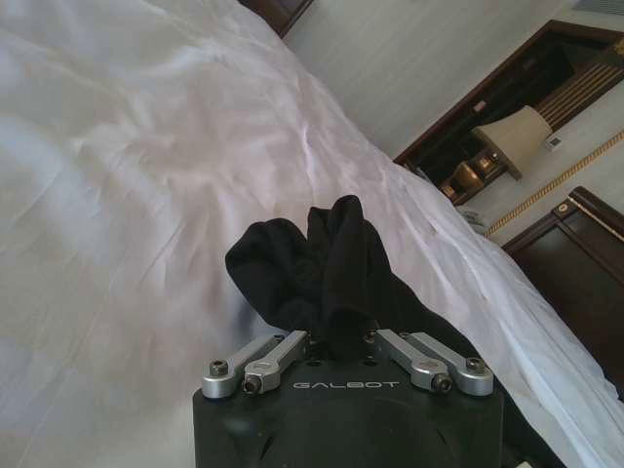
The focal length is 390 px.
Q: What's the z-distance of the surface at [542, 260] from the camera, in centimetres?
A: Looks like 205.4 centimetres.
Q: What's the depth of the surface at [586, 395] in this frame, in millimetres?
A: 773 millimetres from the camera.
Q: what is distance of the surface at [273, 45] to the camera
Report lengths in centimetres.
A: 107.5 centimetres or so.
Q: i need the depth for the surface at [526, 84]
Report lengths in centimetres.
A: The surface at [526, 84] sits about 322.4 centimetres away.
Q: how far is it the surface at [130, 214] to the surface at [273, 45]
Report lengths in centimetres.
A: Around 99.2 centimetres, point to point.
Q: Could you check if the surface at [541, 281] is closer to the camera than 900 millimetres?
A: No.
